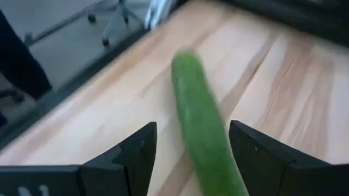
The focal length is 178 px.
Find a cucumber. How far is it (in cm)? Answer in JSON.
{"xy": [197, 122], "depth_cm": 13.4}
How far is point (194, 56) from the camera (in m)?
0.18
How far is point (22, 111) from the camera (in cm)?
17.5
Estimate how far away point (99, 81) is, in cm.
19.8
